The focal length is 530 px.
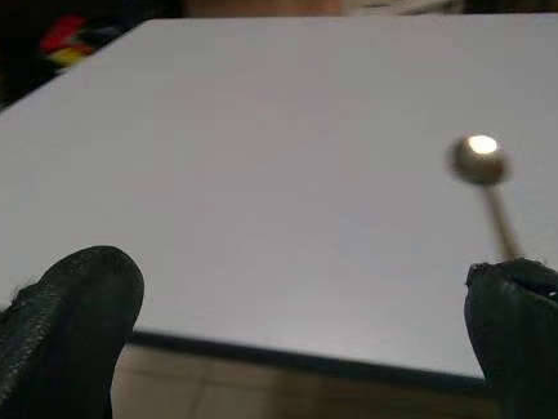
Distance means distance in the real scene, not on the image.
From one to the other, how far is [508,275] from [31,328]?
7.4 cm

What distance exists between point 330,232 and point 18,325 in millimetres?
294

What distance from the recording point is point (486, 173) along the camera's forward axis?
36.9cm

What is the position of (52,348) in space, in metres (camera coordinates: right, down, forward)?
(-0.029, 0.018, 0.066)

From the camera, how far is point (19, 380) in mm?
60

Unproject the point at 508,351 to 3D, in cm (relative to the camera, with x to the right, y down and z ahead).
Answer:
(3.7, 2.3, 8.6)

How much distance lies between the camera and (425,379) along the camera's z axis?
0.256 metres

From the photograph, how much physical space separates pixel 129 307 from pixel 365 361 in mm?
193

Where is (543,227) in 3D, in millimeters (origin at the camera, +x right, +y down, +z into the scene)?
(168, 12, 340)

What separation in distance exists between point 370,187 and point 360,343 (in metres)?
0.151

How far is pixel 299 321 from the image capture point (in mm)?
290

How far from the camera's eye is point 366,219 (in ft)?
1.187

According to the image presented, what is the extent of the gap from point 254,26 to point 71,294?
0.829 meters

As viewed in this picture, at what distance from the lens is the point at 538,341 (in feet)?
0.257

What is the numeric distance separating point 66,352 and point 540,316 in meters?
0.068

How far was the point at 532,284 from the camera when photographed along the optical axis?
0.083 metres

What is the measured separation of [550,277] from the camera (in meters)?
0.082

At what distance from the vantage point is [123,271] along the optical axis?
9.5cm
